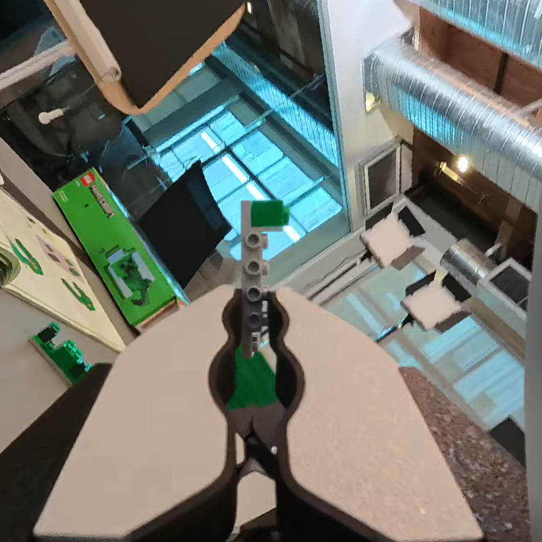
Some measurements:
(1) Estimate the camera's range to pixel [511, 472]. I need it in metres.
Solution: Close to 0.071 m.
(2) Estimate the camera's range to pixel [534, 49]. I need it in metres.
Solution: Close to 2.507 m.
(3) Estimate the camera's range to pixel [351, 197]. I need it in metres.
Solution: Close to 4.695 m.
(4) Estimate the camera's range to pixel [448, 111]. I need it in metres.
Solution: Close to 3.239 m.
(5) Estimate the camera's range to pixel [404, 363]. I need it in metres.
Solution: Close to 4.568 m.
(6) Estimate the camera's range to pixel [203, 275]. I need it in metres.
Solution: Close to 4.754 m.
